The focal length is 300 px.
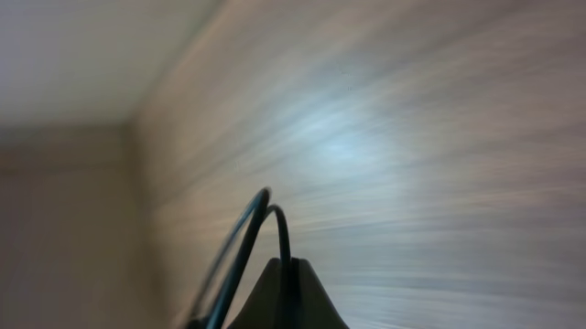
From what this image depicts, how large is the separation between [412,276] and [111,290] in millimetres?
791

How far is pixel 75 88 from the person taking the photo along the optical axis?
2.072 ft

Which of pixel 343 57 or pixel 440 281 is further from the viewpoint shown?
pixel 343 57

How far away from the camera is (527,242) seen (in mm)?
251

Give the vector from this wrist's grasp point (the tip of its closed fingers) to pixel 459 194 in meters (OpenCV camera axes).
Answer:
(0.162, -0.006, 0.188)

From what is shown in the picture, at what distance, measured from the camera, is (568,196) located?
22.9cm

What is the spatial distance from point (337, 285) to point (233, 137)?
29.5cm

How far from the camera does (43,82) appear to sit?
58.3cm

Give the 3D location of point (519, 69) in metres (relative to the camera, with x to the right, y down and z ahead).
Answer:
(0.187, -0.077, 0.239)

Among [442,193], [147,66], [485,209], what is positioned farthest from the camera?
[147,66]

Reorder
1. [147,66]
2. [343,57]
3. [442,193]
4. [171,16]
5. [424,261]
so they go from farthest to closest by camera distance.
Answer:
1. [147,66]
2. [171,16]
3. [343,57]
4. [424,261]
5. [442,193]

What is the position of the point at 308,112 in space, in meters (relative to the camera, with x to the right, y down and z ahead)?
(0.024, -0.069, 0.400)

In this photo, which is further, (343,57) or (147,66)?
(147,66)

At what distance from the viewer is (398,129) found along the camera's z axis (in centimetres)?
31.6

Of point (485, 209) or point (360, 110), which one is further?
point (360, 110)

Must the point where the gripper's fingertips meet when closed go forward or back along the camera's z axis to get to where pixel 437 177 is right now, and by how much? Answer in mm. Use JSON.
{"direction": "forward", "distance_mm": 200}

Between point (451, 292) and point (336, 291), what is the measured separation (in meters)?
0.154

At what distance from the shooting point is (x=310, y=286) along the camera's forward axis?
7.3cm

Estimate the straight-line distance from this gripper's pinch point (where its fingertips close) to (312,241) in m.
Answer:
0.342

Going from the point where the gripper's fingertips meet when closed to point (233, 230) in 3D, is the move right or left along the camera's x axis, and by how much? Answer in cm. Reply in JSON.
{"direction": "left", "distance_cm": 10.7}

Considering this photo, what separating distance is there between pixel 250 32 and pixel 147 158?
531 millimetres

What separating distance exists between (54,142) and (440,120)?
2.965ft

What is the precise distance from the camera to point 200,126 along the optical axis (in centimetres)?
60.0

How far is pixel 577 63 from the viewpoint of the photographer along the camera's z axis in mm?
216

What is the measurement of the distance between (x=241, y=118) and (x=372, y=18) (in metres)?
0.264

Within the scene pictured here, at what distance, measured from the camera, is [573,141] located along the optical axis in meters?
0.223

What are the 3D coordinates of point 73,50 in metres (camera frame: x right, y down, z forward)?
(-0.381, -0.200, 0.518)
